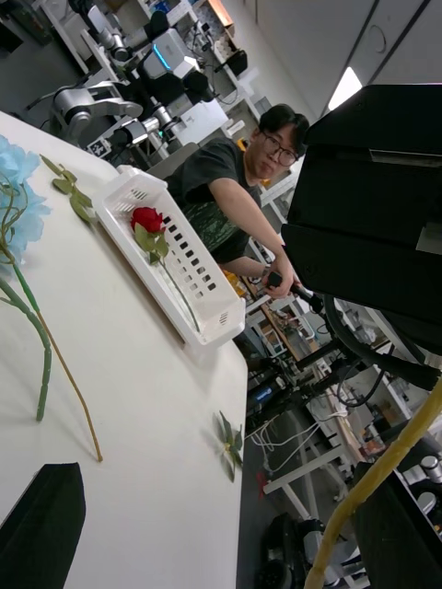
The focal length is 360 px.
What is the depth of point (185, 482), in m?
0.44
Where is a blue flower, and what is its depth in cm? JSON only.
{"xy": [16, 167], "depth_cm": 30.8}
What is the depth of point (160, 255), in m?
0.80
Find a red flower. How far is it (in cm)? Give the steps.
Pixel: (147, 217)
Opposite edges: (132, 219), (162, 219)
Size in pixels = 162 − 132 = 30 px
Actual size ≈ 6.9 cm
Distance = focal length × actual size ÷ size in pixels = 360 × 6.9 ÷ 30 = 82.8 cm
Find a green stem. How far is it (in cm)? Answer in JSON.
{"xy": [48, 352], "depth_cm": 31.2}
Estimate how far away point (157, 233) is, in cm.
81.1
